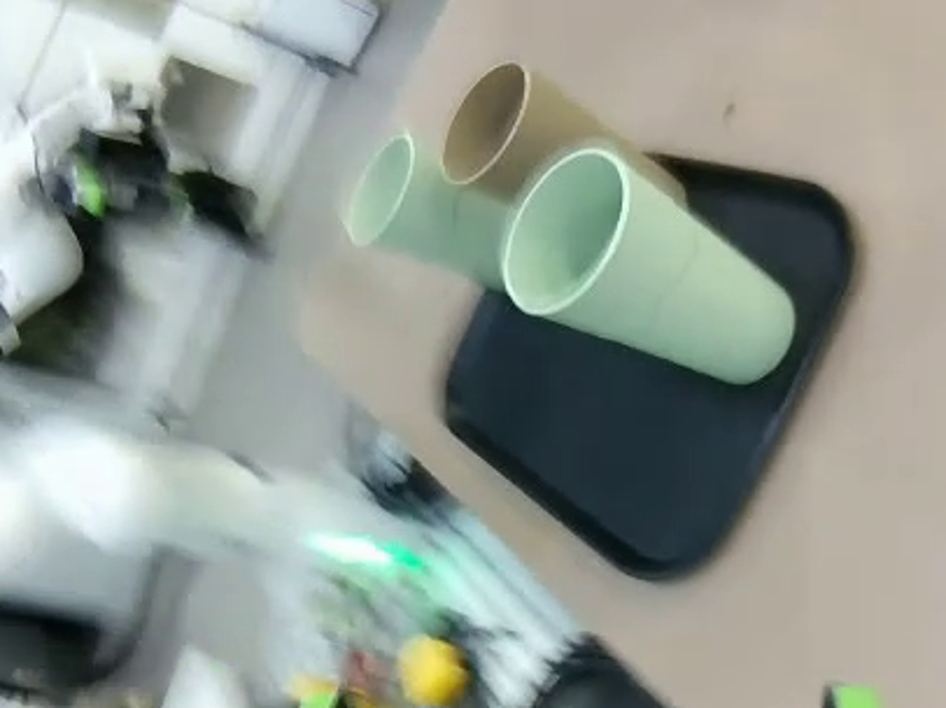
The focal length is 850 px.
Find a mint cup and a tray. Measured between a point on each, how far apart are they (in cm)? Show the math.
Mint cup: pixel (611, 259), depth ≈ 36.9 cm
Tray: pixel (641, 450), depth ≈ 54.4 cm
Gap in the image plane ≈ 8.6 cm
Depth gap = 54.4 − 36.9 = 17.5 cm
Total distance = √(gap in the image plane² + depth gap²) = √(8.6² + 17.5²) = 19.5 cm
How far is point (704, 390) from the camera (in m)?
0.515
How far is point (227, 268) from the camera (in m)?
3.956
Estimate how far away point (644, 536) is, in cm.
52.6
